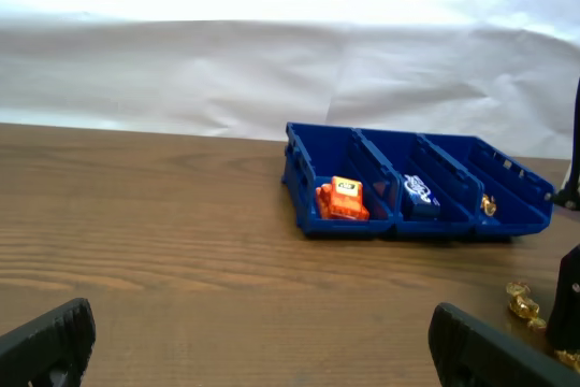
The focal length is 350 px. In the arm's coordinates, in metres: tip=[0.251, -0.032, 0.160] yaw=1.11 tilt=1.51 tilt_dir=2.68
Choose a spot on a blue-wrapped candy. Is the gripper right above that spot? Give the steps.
Blue-wrapped candy: at (423, 208)
Going straight down, the gripper lands: below the image
Offset right in the image ≈ 0.190 m
Offset up in the image ≈ 0.282 m
Image right, in the arm's axes = (cos(yaw), sin(yaw)) = (cos(1.11), sin(1.11)) = (0.445, 0.896)
Image up, in the arm's axes = (-sin(yaw), cos(yaw)) = (-0.896, 0.445)
Move = offset right × image right + offset up × image up = 0.190 × (0.445, 0.896) + 0.282 × (-0.896, 0.445) = (-0.168, 0.296) m
Target = tip + move = (0.251, -0.032) + (-0.168, 0.296) = (0.083, 0.264) m
Length of the move = √((-0.168)² + 0.296²) = 0.340 m
Lined up (within 0.02 m)? 0.340 ≥ 0.02, so no
